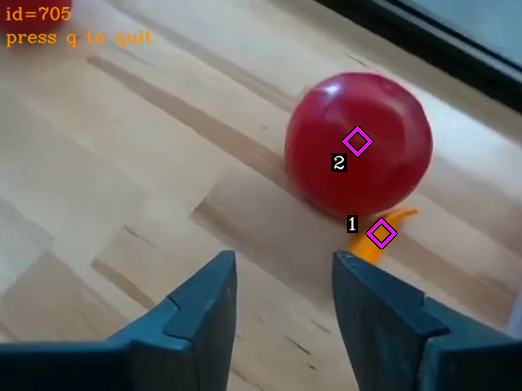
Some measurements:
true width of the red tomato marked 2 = 65 millimetres.
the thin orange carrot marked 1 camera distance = 186 millimetres.
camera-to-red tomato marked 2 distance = 153 millimetres.
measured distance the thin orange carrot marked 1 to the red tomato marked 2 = 57 millimetres.
